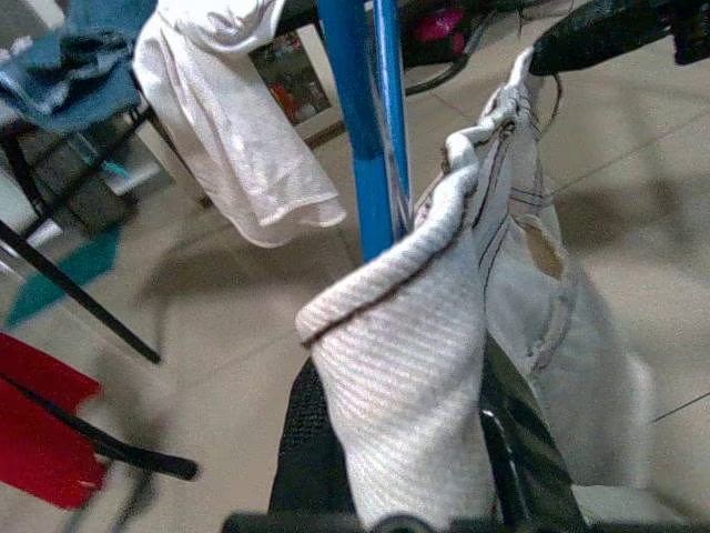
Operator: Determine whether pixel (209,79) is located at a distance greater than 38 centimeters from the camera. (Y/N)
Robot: Y
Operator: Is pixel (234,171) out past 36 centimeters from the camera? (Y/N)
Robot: Y
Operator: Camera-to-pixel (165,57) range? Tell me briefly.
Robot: Looks like 47.8 centimeters.
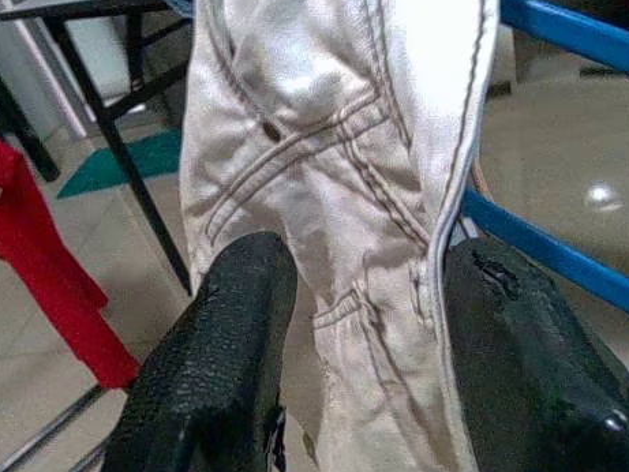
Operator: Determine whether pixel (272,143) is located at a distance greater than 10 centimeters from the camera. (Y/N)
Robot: Y
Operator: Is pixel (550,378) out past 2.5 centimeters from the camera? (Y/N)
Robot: Y
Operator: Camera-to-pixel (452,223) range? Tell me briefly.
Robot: Looks like 9.4 centimeters.
